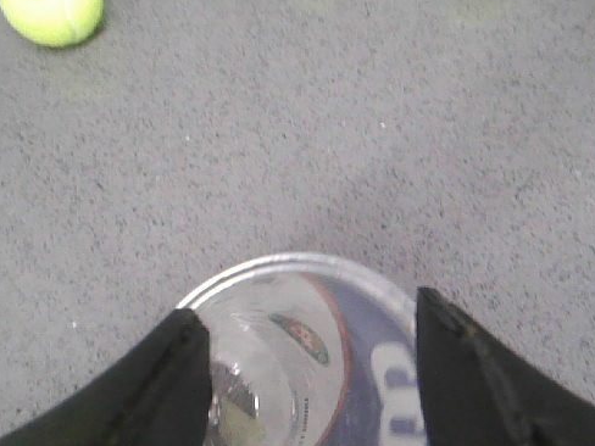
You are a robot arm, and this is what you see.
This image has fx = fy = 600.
Pixel (x=239, y=60) is it farther from camera than pixel (x=465, y=274)? yes
Give the depth of pixel (x=401, y=118) relative to the camera. [cm] 41.5
Please report the distance between the lens and pixel (x=278, y=74). [cm] 43.8
Pixel (x=299, y=431) is how far from the camera in cm? 30.7
I need the actual distance from pixel (x=401, y=118) to pixel (x=323, y=218), not the on-screen one. [cm] 9.5
